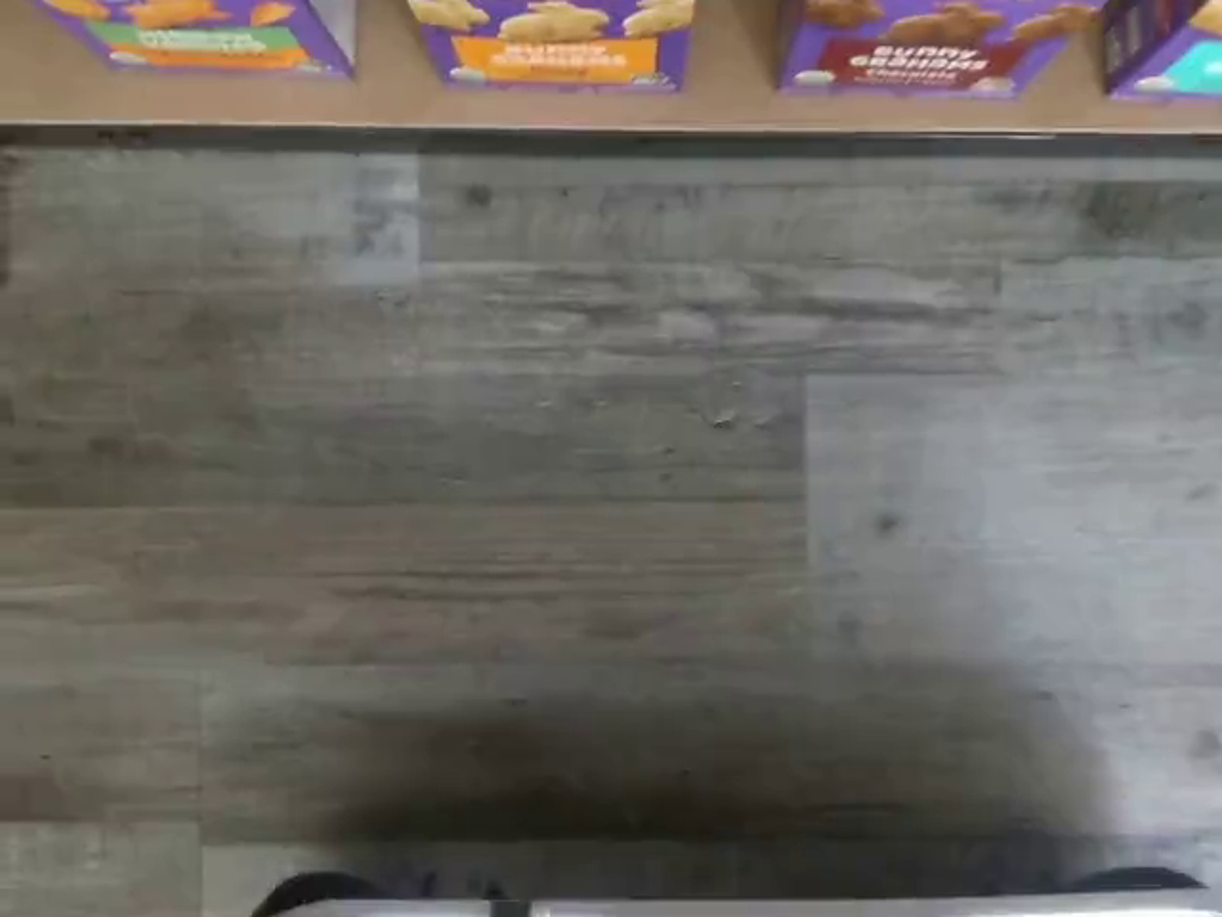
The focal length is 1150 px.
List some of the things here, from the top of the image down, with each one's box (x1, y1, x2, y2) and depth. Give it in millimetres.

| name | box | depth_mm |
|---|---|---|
| purple snack box | [779, 0, 1102, 99] | 596 |
| purple snack box | [409, 0, 697, 92] | 595 |

